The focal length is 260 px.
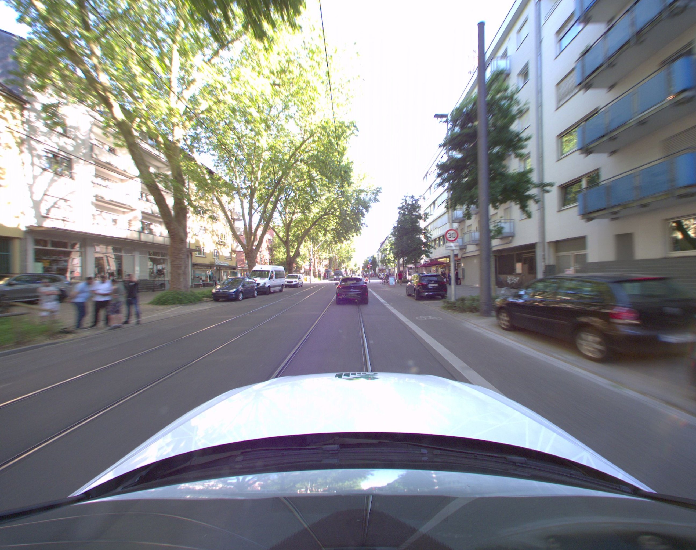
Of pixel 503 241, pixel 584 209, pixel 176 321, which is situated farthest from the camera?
pixel 503 241

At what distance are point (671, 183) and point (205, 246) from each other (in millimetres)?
41226

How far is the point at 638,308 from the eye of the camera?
405 centimetres

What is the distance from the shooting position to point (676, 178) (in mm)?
7706

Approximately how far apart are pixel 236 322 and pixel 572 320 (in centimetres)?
894

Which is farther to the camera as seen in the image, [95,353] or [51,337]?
[51,337]

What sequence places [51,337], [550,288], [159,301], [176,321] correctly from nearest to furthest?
[550,288]
[51,337]
[176,321]
[159,301]

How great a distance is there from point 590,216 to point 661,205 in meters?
1.89

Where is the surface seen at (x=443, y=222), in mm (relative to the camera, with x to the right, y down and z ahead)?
(11564, -6439, 33261)

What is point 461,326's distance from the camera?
7.54 meters

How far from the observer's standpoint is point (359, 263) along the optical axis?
58214mm

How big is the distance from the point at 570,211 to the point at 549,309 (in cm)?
1133

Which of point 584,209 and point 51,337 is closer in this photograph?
point 51,337

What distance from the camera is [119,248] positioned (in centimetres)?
2320

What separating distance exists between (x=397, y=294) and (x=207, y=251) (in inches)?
1171

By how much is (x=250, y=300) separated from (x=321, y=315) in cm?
948

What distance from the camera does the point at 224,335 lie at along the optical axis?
6.86 m

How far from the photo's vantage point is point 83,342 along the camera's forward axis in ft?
22.5

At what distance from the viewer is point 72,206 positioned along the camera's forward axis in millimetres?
19433

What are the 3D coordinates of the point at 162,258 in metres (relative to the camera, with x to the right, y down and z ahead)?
(-21.11, -1.60, 28.89)

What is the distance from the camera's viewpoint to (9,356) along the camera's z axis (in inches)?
224

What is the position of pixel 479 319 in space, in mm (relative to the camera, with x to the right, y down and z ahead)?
(4095, 1469, 8412)

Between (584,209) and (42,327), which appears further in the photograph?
(584,209)
